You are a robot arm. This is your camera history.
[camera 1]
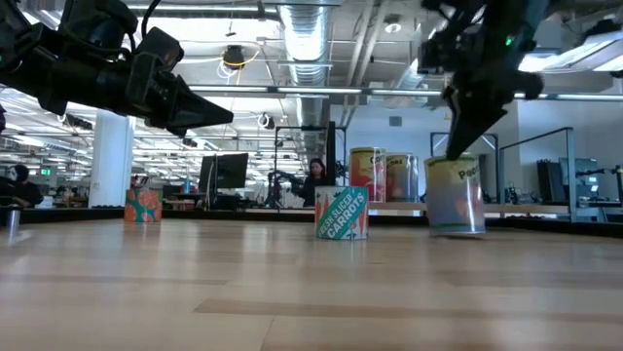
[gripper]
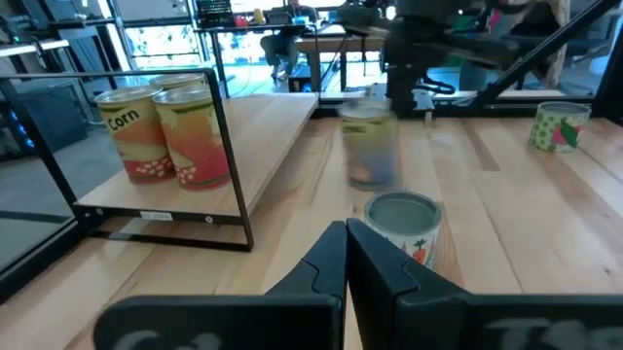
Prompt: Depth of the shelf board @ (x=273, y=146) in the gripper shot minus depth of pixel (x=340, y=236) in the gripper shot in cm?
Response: 35.0 cm

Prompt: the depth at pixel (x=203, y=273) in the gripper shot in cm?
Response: 30.1 cm

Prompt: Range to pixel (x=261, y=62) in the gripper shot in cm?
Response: 357.0 cm

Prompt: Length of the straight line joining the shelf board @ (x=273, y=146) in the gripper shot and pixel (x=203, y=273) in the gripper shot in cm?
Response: 20.0 cm

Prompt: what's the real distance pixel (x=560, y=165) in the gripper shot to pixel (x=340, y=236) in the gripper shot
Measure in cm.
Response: 47.2 cm

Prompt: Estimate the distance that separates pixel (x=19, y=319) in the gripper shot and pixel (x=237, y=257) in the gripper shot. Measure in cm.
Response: 18.5 cm

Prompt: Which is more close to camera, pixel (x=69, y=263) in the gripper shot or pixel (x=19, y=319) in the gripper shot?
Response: pixel (x=19, y=319) in the gripper shot

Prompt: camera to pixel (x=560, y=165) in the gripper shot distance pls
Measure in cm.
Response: 42.7 cm

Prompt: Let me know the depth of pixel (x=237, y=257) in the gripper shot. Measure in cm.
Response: 31.7 cm

